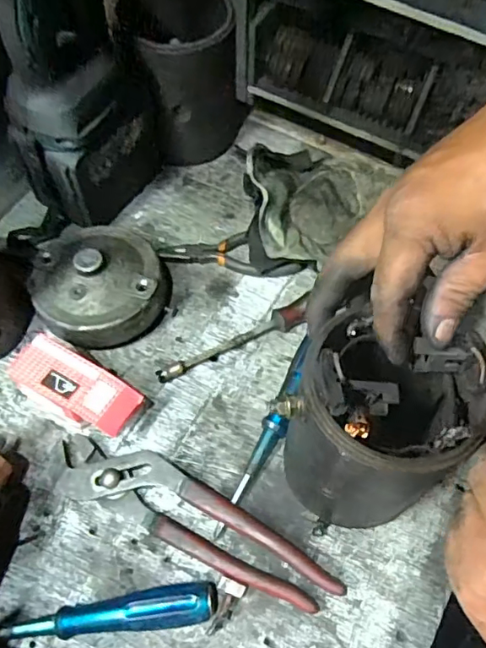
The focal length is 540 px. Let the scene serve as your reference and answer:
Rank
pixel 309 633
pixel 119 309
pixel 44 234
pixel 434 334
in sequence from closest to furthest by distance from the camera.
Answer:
pixel 434 334 < pixel 309 633 < pixel 119 309 < pixel 44 234

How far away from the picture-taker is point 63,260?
47.4 cm

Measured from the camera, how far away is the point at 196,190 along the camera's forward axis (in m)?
0.586

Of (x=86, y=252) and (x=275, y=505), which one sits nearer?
(x=275, y=505)

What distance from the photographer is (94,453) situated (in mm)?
417

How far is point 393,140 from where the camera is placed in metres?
1.441

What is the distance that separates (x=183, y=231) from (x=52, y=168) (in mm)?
128

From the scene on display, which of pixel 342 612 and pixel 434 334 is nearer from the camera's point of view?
pixel 434 334

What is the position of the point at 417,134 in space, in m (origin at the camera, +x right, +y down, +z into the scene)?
(0.437, -0.462, 1.424)

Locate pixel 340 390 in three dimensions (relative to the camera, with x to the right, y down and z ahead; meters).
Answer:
(0.053, 0.037, 0.289)

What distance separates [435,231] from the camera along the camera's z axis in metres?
0.275

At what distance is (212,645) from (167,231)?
37.6 cm

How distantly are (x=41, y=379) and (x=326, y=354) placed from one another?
23.5 cm

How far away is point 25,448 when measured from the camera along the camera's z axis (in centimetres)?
43.2

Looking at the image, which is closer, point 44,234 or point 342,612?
point 342,612

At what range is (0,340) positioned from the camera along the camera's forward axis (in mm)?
463

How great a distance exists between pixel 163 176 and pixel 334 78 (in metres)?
0.988

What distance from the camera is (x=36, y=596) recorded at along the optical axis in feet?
1.220

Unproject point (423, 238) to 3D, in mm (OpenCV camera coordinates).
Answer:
(91, -41, 279)

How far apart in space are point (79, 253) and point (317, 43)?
3.746 feet

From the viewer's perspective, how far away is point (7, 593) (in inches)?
14.70

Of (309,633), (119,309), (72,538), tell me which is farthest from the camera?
(119,309)

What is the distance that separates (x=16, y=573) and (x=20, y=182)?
1.204ft
